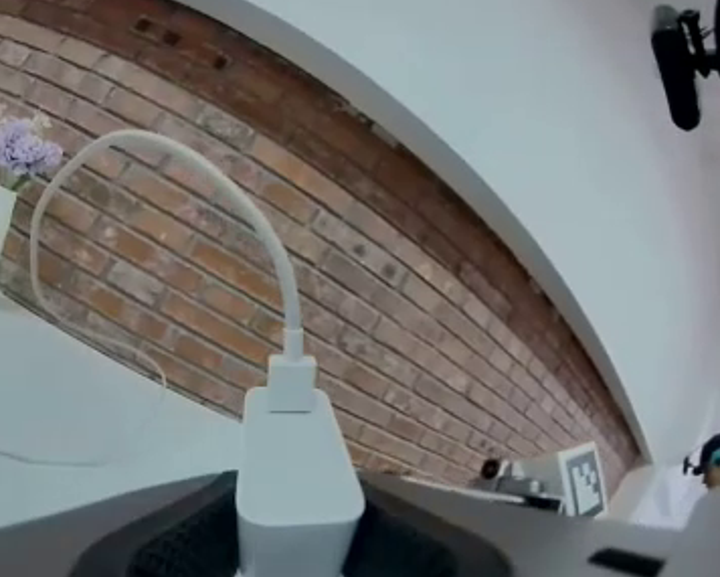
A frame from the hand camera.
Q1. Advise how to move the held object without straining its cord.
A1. Move slowly, keeping the cord slack.

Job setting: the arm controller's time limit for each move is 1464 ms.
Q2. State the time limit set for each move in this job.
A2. The time limit for each move is 1464 ms.

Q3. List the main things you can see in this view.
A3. white adapter, cable, brick wall, purple flowers, white table

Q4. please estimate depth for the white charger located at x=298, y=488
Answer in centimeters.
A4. 7.2

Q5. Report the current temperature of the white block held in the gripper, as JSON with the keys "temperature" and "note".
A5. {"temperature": null, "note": "can't tell from a photo"}

